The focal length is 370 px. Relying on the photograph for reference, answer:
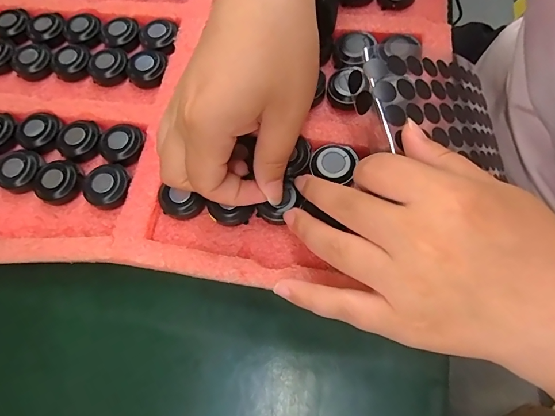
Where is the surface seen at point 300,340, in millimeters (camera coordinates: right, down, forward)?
(14, 82, 229)

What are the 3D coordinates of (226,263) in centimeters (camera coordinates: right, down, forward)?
(-2.9, 3.2, 21.5)

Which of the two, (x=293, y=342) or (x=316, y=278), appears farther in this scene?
(x=293, y=342)

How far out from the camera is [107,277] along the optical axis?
0.242m

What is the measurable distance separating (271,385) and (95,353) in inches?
4.30

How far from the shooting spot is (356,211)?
182mm

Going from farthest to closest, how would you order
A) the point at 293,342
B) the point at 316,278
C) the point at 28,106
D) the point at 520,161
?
the point at 520,161
the point at 28,106
the point at 293,342
the point at 316,278

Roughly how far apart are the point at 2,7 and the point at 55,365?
288 mm

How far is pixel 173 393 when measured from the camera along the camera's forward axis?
21.7 cm

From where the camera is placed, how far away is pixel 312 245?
0.195 meters

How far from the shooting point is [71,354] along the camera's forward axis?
0.227 metres

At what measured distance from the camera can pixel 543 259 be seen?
0.151 metres

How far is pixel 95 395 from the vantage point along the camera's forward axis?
21.9 centimetres

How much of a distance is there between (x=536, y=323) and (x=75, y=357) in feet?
0.808

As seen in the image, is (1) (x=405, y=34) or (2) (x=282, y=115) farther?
(1) (x=405, y=34)

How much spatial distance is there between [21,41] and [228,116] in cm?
24.5

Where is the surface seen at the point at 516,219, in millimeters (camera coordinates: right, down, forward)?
(100, 5, 154)

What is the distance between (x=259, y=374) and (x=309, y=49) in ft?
0.605

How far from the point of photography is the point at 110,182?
241 mm

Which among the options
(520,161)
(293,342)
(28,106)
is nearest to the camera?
(293,342)

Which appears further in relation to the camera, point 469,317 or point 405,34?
point 405,34

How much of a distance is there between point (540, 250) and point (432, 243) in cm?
4.2

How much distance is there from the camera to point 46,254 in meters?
0.225
